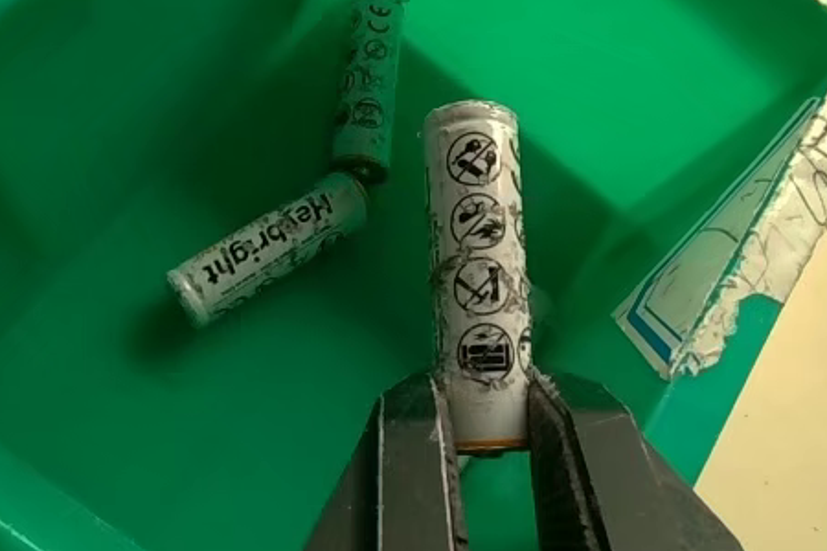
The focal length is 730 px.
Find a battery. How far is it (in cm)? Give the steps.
Location: (260, 252)
Edges: (256, 221), (289, 273)
Size in pixels = √((289 - 256)² + (273 - 221)²) = 62 px
True size ≈ 1.4 cm
Distance = focal length · true size / size in pixels = 730 · 1.4 / 62 = 16.5 cm
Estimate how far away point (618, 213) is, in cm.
20.9
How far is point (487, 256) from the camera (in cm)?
10.4
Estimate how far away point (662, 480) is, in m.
0.068
